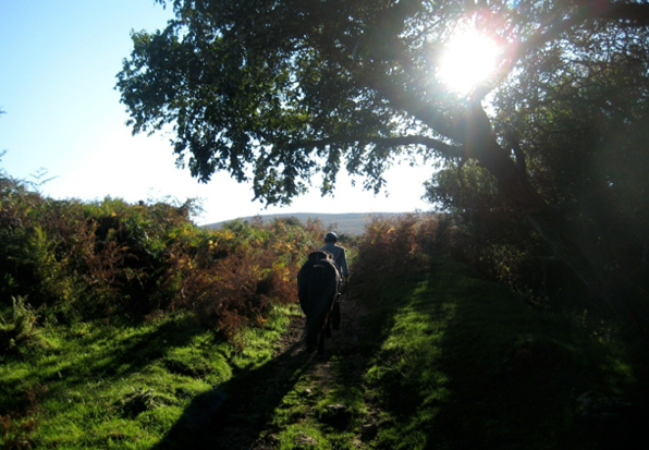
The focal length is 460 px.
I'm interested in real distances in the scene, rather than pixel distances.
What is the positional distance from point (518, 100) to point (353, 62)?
13.0 feet

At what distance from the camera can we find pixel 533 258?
1466 centimetres

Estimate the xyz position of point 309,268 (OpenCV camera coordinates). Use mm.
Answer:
(-309, 916, 9665)

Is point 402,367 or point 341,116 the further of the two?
point 341,116

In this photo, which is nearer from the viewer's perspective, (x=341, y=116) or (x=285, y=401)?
(x=285, y=401)

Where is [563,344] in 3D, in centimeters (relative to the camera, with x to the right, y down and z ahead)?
(411, 206, 790)

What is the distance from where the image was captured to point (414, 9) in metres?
8.38

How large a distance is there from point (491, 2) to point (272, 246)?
42.7 ft

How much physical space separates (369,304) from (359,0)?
9377 millimetres

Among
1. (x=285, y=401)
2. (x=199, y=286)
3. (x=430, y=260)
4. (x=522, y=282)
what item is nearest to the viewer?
(x=285, y=401)

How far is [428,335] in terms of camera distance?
1002 centimetres

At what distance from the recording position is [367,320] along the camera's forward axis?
505 inches

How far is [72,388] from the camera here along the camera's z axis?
6292 mm

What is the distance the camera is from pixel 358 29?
9347 millimetres

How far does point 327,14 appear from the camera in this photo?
30.5ft

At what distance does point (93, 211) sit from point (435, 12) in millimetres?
9405

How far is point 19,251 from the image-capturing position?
29.4 ft

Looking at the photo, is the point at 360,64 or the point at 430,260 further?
the point at 430,260

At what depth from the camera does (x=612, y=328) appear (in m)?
9.58

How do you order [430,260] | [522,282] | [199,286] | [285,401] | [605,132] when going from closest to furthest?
1. [285,401]
2. [605,132]
3. [199,286]
4. [522,282]
5. [430,260]

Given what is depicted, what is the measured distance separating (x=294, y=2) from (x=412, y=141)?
153 inches

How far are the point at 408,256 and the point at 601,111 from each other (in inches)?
399

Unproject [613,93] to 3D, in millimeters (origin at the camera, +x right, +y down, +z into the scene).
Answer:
(5772, -2630, 9176)
